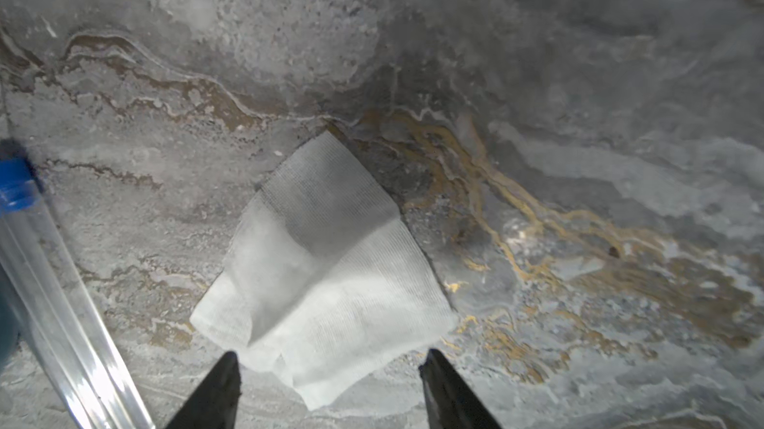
TCP to the blue cap seen at [7, 176] along tool axis: 6.4 cm
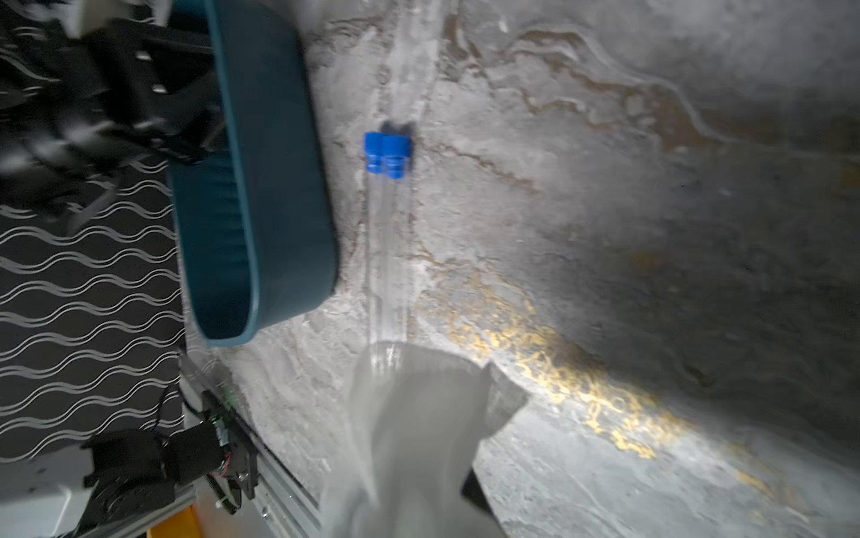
TCP to the blue cap seen at [395, 144] along tool axis: 10.8 cm
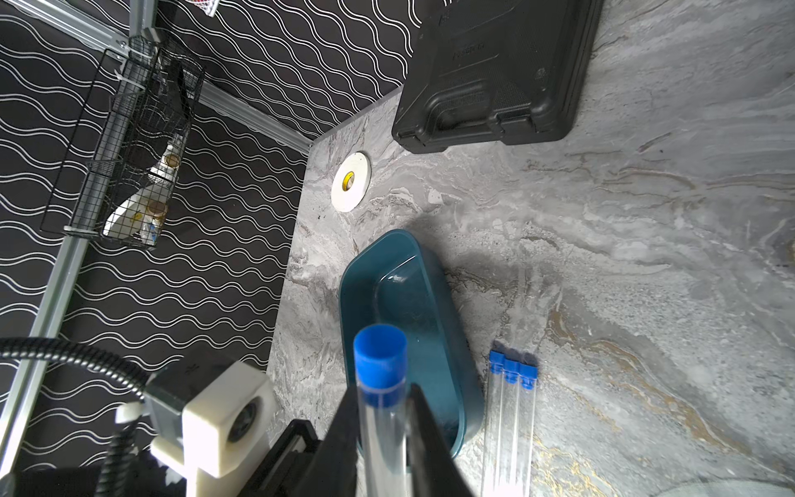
TCP to the teal tray seen at [393, 287] along tool axis: 29.6 cm
